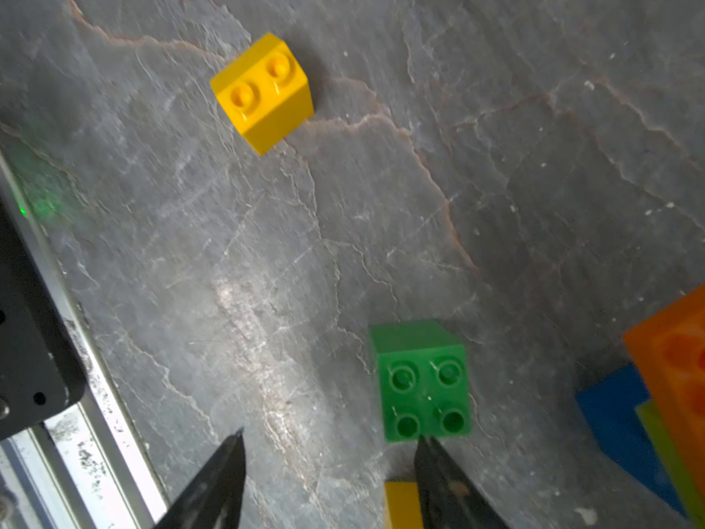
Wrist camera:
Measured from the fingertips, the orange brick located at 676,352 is 10 cm away.
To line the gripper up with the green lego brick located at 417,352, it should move 3 cm to the right and 2 cm up.
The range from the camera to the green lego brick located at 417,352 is 11 cm.
